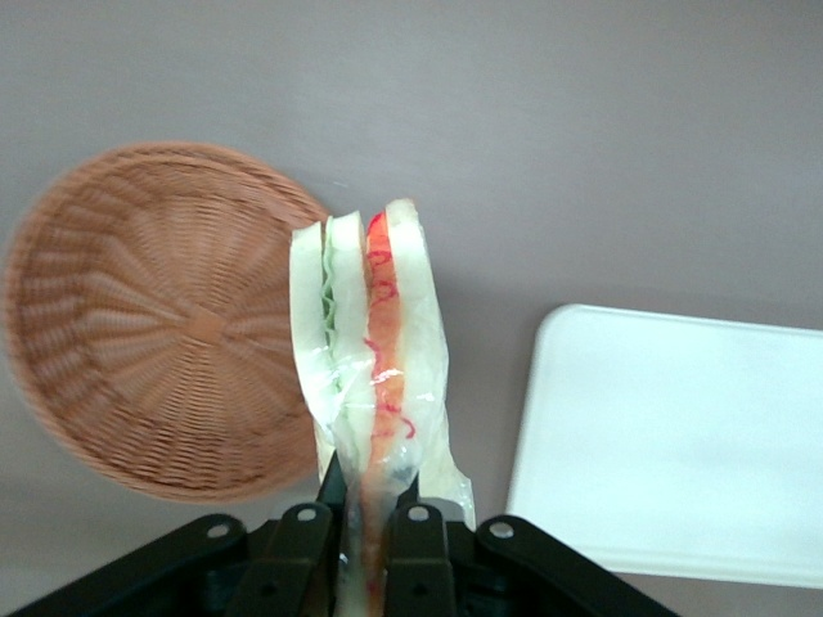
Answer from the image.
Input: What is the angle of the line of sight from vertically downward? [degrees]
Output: 12
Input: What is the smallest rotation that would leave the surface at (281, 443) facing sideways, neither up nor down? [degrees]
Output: 37
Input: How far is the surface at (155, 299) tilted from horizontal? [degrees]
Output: 1
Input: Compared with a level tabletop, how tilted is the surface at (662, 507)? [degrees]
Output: 0
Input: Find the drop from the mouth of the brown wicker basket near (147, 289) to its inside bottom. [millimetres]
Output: 44
